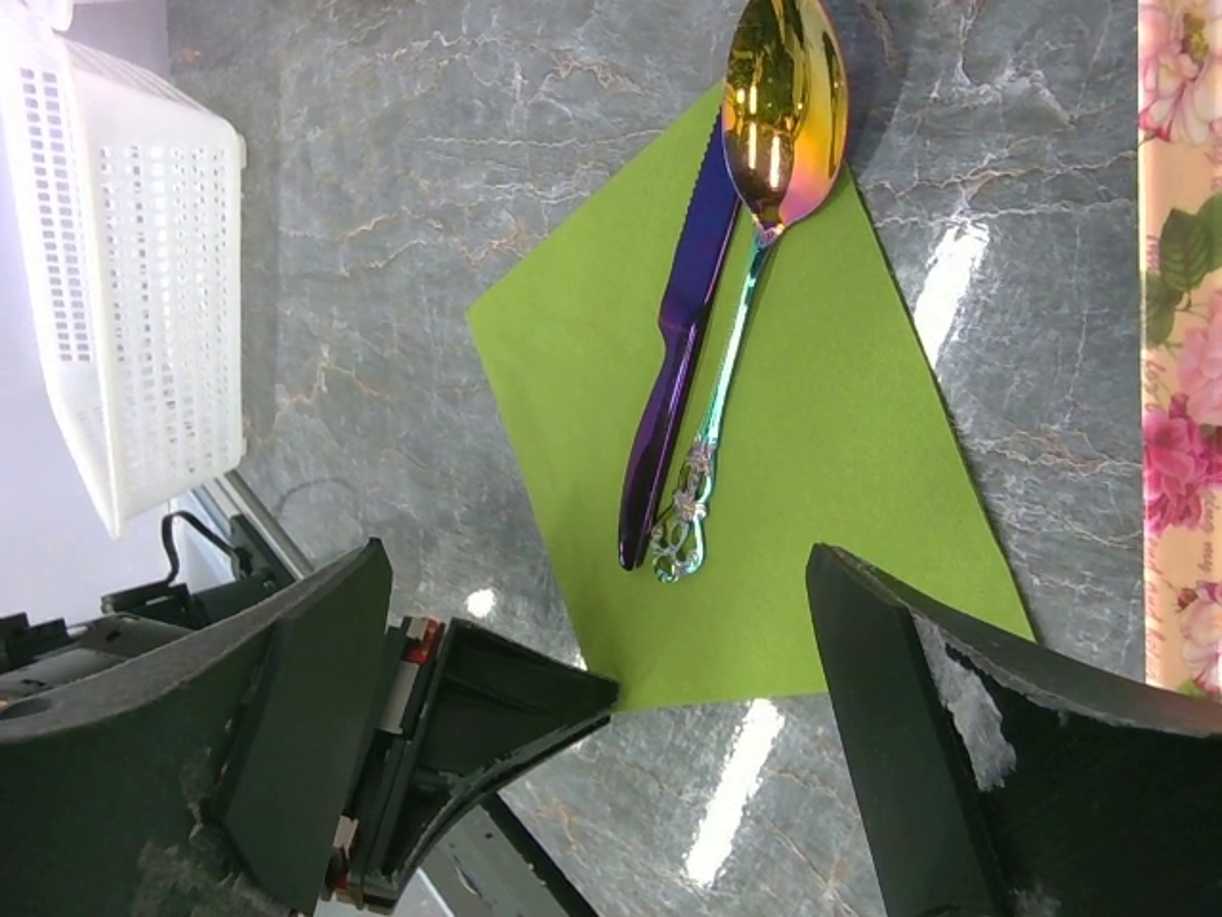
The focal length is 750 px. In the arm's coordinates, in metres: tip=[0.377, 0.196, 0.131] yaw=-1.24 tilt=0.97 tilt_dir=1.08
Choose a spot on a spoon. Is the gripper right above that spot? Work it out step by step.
Spoon: pixel (779, 106)
Going straight down, the gripper lands at: (867, 466)
Gap right in the picture ≈ -0.017 m
Gap up in the picture ≈ 0.102 m
Picture right, in the arm's axes = (cos(yaw), sin(yaw)) = (cos(-1.24), sin(-1.24)) = (0.325, -0.946)
Picture up, in the arm's axes = (-sin(yaw), cos(yaw)) = (0.946, 0.325)
Move = gap right × picture right + gap up × picture up = -0.017 × (0.325, -0.946) + 0.102 × (0.946, 0.325) = (0.091, 0.049) m
Goal = tip + move = (0.377, 0.196) + (0.091, 0.049) = (0.468, 0.245) m
Distance to move = √(0.091² + 0.049²) = 0.103 m
Lined up (within 0.02 m)? 0.103 ≥ 0.02, so no
